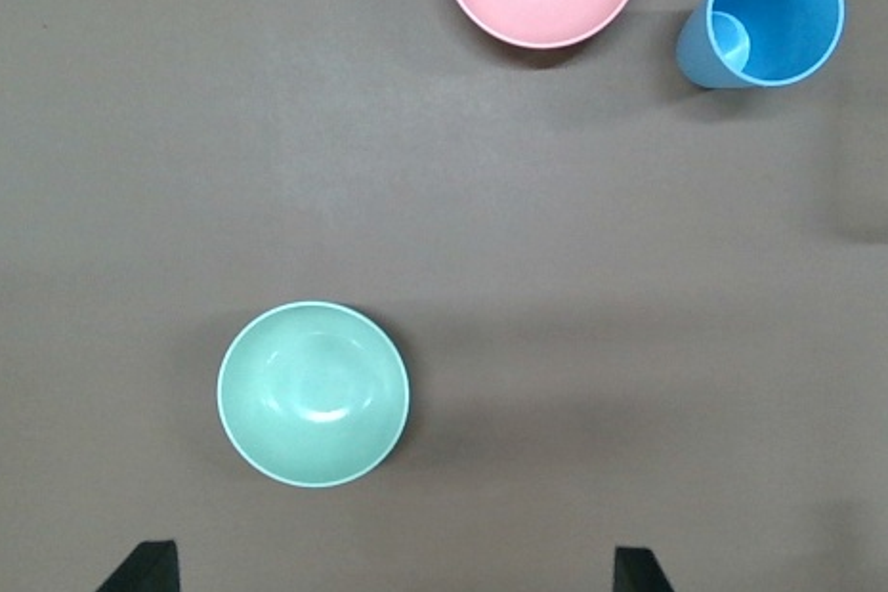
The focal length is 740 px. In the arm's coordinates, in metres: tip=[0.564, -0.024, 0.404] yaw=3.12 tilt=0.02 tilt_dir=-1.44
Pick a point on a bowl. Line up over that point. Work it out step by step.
Bowl: pixel (314, 380)
Going straight down, the gripper lands at: (434, 319)
Gap right in the image ≈ -0.093 m
Gap up in the image ≈ -0.046 m
Image right, in the arm's axes = (cos(yaw), sin(yaw)) = (cos(3.12), sin(3.12)) = (-1.000, 0.022)
Image up, in the arm's axes = (-sin(yaw), cos(yaw)) = (-0.022, -1.000)
Move = gap right · image right + gap up · image up = -0.093 · (-1.000, 0.022) + (-0.046) · (-0.022, -1.000) = (0.094, 0.044) m
New position = tip + move = (0.564, -0.024) + (0.094, 0.044) = (0.658, 0.020) m
Length of the move = √(0.094² + 0.044²) = 0.104 m
Lined up before the move (within 0.02 m)? 0.104 ≥ 0.02, so no
